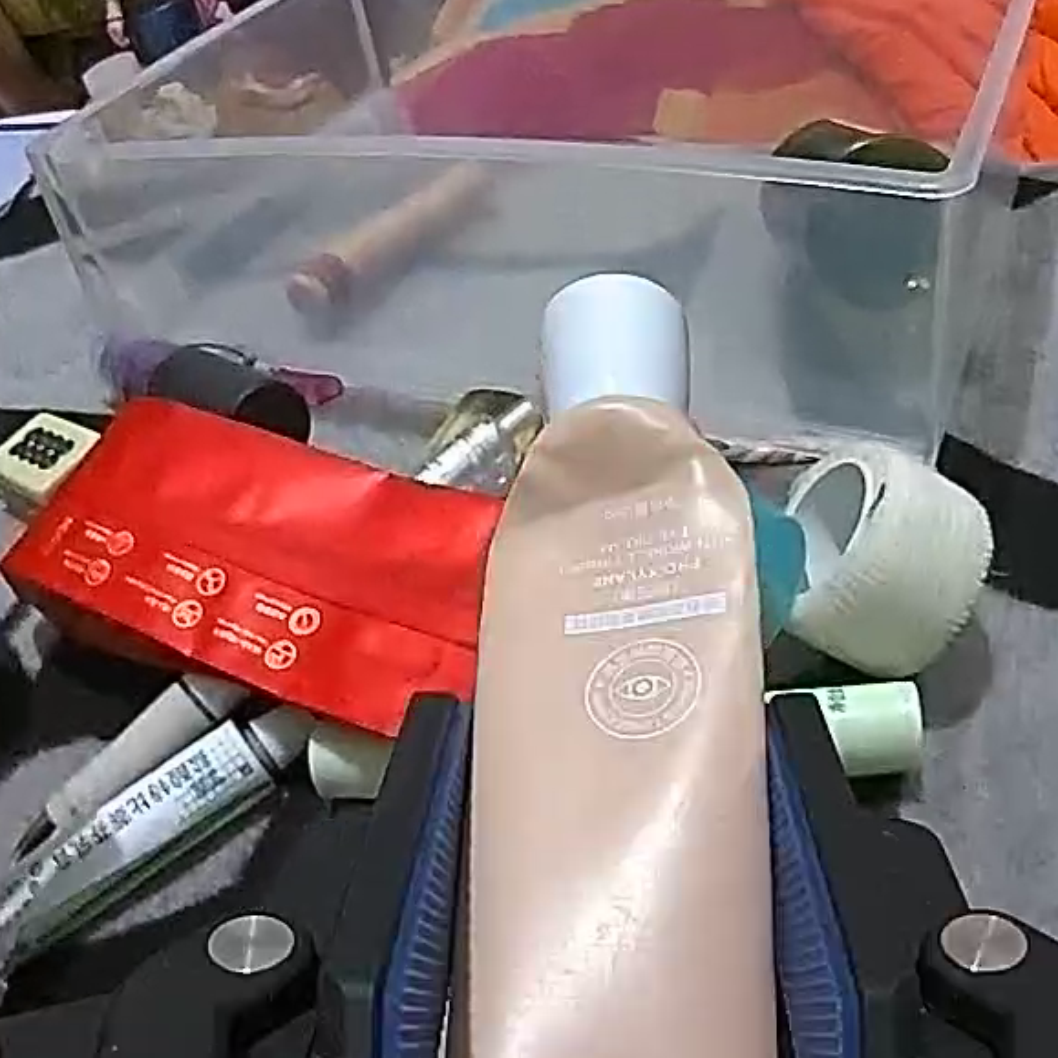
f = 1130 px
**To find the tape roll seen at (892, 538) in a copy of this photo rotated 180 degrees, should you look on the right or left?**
left

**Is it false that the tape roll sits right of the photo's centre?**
no

